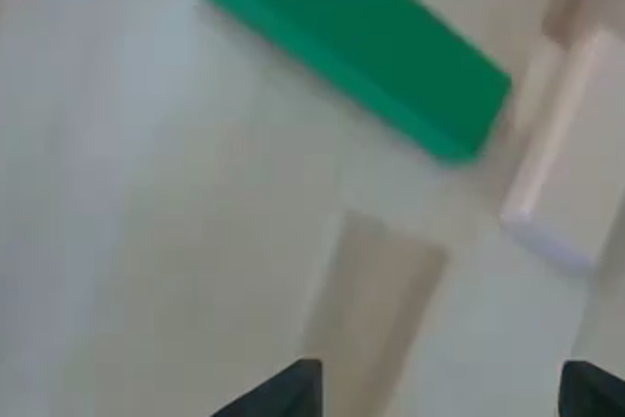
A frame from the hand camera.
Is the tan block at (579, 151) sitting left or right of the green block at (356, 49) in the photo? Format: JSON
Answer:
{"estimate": "right"}
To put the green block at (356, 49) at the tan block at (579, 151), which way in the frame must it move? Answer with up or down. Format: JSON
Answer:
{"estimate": "down"}
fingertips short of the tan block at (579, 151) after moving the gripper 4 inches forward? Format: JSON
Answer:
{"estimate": false}
